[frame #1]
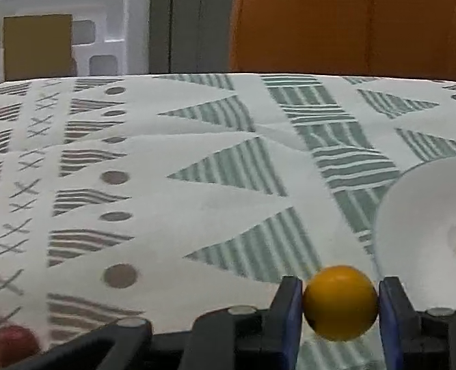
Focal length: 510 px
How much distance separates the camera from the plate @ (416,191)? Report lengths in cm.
About 28.1 cm.
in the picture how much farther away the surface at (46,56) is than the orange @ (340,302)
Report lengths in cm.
About 144.5 cm.
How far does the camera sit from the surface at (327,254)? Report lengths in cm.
About 28.1 cm.
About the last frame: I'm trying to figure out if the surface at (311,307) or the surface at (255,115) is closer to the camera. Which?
The surface at (311,307).
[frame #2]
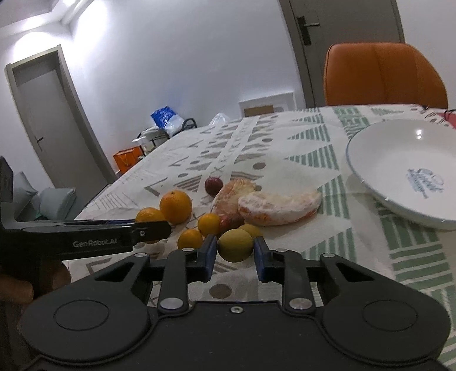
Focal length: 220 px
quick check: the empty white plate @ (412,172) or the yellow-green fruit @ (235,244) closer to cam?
The yellow-green fruit.
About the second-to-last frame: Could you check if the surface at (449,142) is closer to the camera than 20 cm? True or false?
False.
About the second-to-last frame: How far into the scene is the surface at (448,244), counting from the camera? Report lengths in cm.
About 27.8 cm.
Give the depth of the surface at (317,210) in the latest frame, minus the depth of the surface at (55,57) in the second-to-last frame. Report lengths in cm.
-137.8 cm.
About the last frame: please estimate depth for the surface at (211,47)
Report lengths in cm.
About 154.2 cm.
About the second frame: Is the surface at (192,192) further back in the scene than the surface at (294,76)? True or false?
False.
